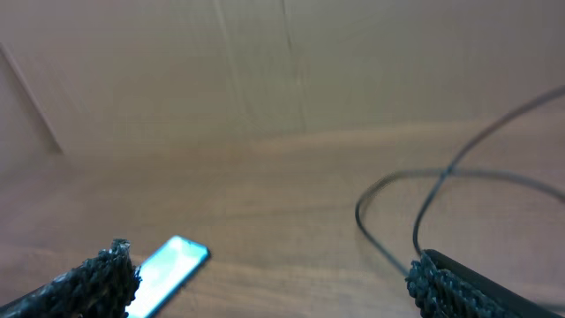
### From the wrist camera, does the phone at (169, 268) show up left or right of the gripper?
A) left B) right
A

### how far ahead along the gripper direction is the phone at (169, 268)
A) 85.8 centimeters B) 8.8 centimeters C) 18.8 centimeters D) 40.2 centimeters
C

